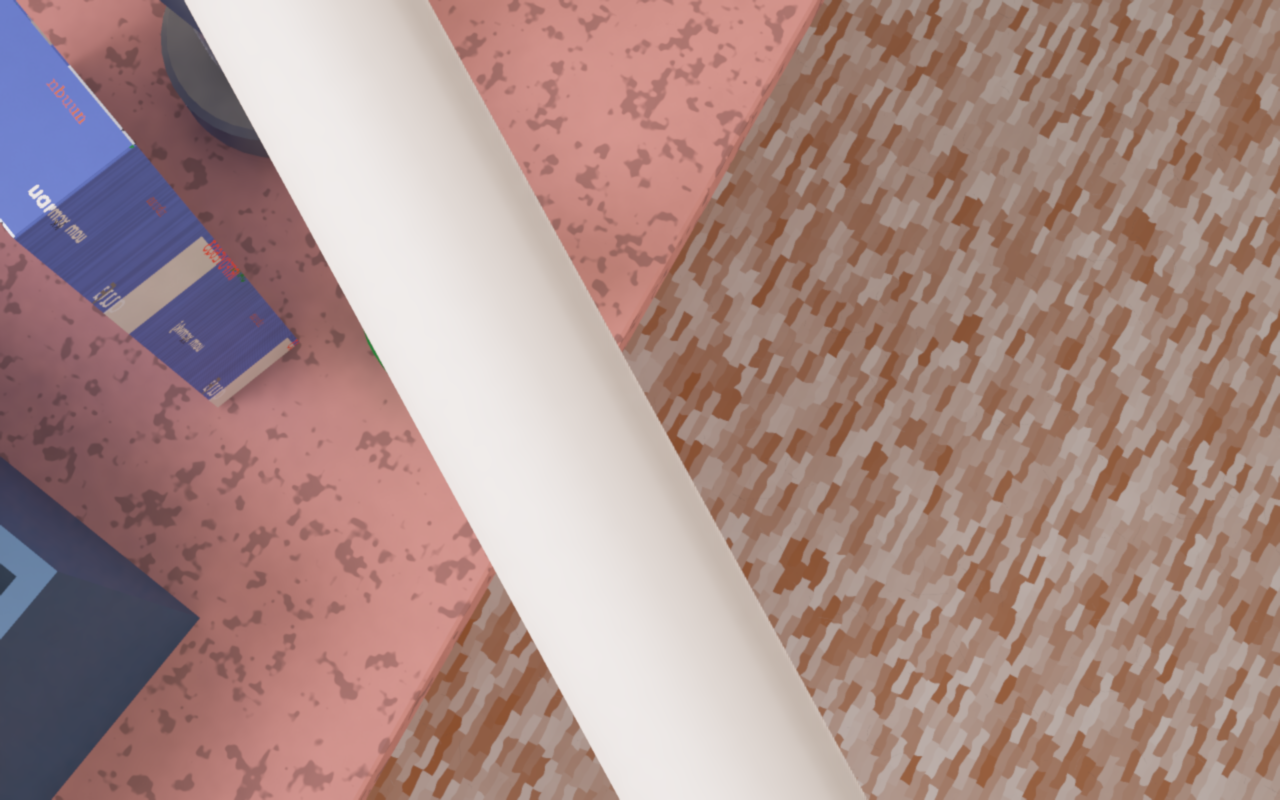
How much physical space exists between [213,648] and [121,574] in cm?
8.7

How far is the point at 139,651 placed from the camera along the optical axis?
839 mm

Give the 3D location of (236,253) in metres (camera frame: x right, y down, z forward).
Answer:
(-0.208, -0.075, 0.929)

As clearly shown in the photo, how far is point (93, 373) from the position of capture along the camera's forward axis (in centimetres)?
91.7

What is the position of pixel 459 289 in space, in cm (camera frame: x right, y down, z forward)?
(-3.4, -2.1, 33.7)

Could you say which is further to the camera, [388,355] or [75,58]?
[75,58]

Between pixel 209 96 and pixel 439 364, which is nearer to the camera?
pixel 439 364

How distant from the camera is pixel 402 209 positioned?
337mm

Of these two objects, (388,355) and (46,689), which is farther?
(46,689)

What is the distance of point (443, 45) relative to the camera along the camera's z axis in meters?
0.351

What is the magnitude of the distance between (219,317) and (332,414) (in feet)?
0.373

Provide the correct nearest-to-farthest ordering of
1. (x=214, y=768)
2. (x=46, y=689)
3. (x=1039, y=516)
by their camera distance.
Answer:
1. (x=46, y=689)
2. (x=214, y=768)
3. (x=1039, y=516)

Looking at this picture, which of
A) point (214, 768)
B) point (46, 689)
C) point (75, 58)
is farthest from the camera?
point (75, 58)

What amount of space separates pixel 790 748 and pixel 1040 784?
1.262 m

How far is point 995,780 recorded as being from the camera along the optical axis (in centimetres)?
153.4

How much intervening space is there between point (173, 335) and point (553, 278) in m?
0.486

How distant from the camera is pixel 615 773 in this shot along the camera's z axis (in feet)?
1.133

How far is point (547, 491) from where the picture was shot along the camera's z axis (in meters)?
0.336

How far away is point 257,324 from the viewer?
0.855 m

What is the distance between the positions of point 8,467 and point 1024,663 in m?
0.945

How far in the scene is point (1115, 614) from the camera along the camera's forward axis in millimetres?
1561

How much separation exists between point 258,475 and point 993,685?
0.838 meters

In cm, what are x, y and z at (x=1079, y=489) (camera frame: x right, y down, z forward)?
(38.6, 7.9, 158.3)
